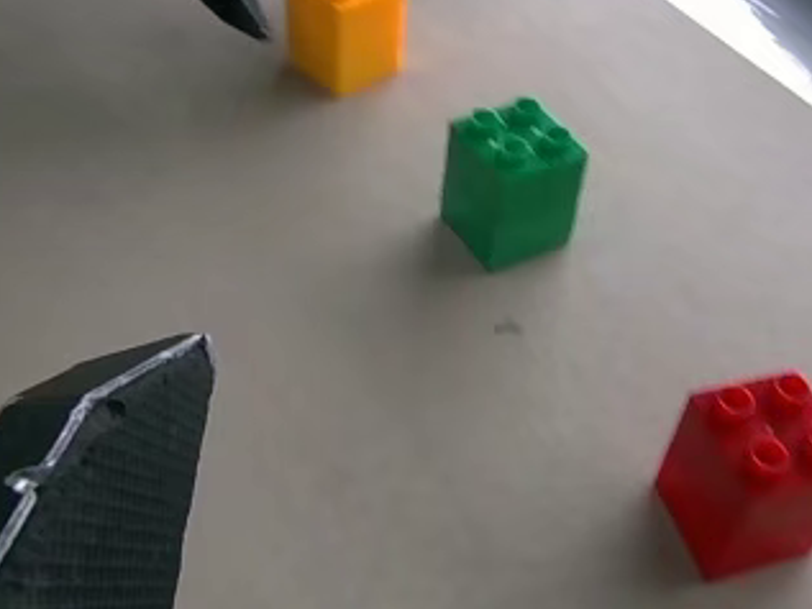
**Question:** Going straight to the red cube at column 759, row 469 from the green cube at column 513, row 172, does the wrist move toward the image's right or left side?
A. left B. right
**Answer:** B

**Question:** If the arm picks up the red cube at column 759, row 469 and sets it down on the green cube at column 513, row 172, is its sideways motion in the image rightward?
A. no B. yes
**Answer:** A

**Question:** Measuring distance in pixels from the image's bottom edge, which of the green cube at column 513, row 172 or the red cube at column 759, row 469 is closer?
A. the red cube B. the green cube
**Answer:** A

